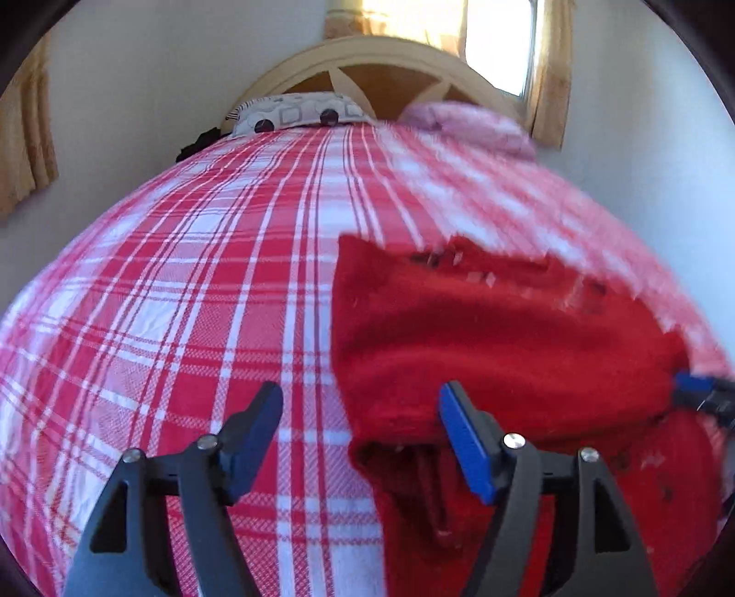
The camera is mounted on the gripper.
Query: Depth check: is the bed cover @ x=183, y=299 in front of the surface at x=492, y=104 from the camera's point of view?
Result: yes
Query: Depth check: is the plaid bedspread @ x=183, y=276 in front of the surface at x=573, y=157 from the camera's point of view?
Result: yes
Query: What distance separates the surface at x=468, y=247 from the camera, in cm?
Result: 26.3 centimetres
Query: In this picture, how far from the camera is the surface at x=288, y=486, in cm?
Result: 11.8 centimetres
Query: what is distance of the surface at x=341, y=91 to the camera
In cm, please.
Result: 117.6 centimetres
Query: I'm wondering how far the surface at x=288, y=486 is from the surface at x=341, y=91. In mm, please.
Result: 1672 millimetres
